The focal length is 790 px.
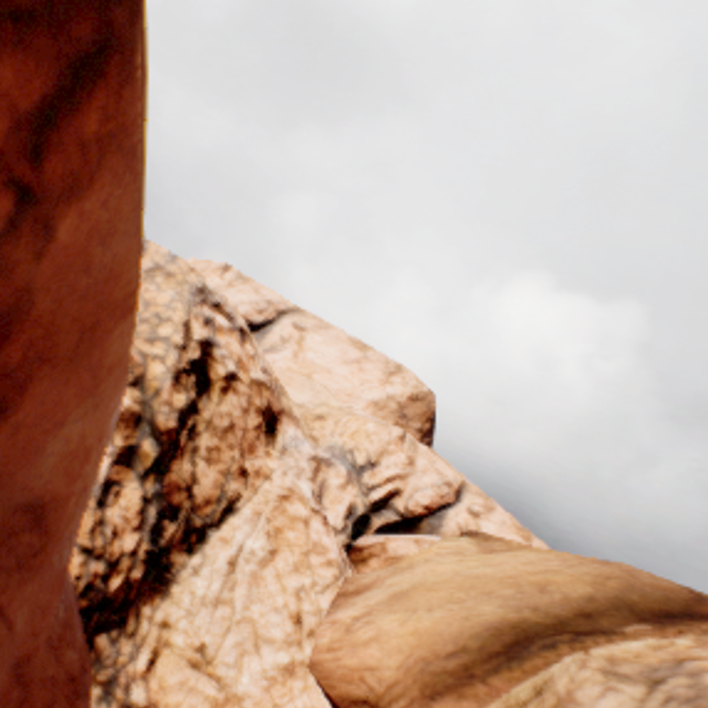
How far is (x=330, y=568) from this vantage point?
32.7 m

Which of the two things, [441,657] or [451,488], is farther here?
[451,488]

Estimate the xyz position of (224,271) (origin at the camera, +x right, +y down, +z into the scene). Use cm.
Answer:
(-1257, -738, 7884)

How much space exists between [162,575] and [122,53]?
25.2 metres

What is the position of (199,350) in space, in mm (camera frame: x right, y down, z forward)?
(-5706, 86, 29614)

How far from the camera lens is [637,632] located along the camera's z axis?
4.63 metres

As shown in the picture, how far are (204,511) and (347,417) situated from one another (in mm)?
12619

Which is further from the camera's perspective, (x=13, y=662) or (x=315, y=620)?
(x=315, y=620)

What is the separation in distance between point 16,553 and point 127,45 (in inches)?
145

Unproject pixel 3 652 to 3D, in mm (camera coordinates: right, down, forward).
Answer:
(-2676, 2303, 5802)

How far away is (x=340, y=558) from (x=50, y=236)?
2997 cm

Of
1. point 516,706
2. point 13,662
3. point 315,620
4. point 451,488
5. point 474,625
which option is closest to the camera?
point 516,706

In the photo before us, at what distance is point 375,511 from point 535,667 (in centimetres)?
3431

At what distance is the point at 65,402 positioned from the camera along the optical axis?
598 cm

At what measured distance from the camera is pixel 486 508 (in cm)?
4218

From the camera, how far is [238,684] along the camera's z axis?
1103 inches

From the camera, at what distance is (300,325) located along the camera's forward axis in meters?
76.9

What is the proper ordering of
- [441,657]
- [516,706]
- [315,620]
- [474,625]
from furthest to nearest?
[315,620], [474,625], [441,657], [516,706]

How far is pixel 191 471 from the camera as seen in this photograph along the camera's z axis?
28.9 m

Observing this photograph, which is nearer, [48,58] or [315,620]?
[48,58]

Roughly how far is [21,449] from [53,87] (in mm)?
2444

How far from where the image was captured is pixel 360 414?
41.6 meters

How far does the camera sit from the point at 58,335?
221 inches
